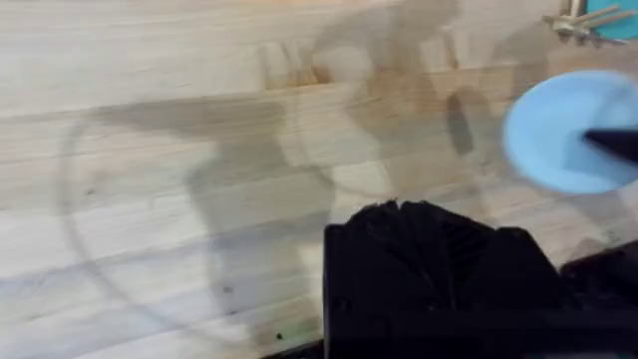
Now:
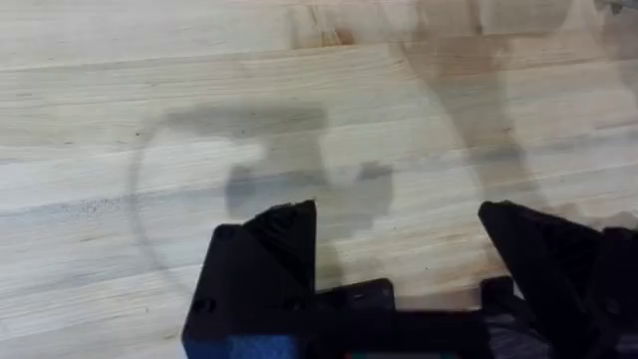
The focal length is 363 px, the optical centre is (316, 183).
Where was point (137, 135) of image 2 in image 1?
[87, 194]
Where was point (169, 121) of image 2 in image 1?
[127, 175]
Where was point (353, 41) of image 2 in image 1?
[330, 79]
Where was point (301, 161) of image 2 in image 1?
[279, 209]
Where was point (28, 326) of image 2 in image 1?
out of view
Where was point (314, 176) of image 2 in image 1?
[295, 224]
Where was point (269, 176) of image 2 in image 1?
[244, 228]
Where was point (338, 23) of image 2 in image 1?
[314, 60]
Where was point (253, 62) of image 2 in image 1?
[222, 105]
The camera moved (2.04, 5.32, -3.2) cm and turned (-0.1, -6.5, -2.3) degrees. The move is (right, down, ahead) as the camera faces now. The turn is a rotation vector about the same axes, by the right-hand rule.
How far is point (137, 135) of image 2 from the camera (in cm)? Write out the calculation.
In image 1: (87, 194)
Lens distortion: small
Corrected for the turn = (87, 194) rotated by (0.1, 6.5, 2.3) degrees = (141, 185)
Parallax in y = 185 − 135 = 50 px
Pixels from centre = 185 − 183 = 2 px
Depth = (focal length × move down − pixels from centre × move ahead) / parallax = (363 × 5.32 − 2 × (-3.2)) / 50 = (1931.16 − (-6.4)) / 50 = 1937.56 / 50 = 38.8 cm
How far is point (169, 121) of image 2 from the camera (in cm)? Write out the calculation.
In image 1: (127, 175)
Lens distortion: small
Corrected for the turn = (127, 175) rotated by (0.1, 6.5, 2.3) degrees = (177, 168)
Parallax in y = 168 − 121 = 47 px
Pixels from centre = 168 − 183 = -15 px
Depth = (focal length × move down − pixels from centre × move ahead) / parallax = (363 × 5.32 − (-15) × (-3.2)) / 47 = (1931.16 − 48) / 47 = 1883.16 / 47 = 40.1 cm
